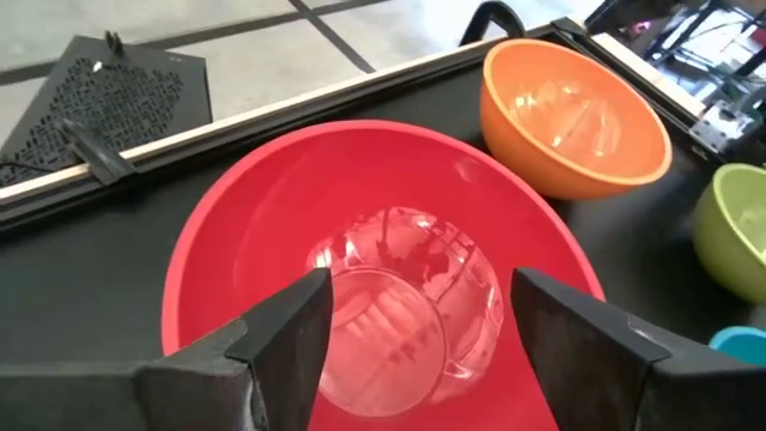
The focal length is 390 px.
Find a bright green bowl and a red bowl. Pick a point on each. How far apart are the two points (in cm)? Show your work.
Bright green bowl: at (737, 201), depth ≈ 49.8 cm
Red bowl: at (368, 198), depth ≈ 30.1 cm
Offset across the image ≈ 47.1 cm
Depth offset = 49.8 - 30.1 = 19.7 cm
Straight-line distance = √(offset across the image² + depth offset²) = √(47.1² + 19.7²) = 51.1 cm
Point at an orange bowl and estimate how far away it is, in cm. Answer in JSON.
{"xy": [576, 133], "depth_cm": 48.3}
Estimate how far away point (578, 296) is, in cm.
8.5
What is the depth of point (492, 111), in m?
0.392
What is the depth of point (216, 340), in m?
0.065
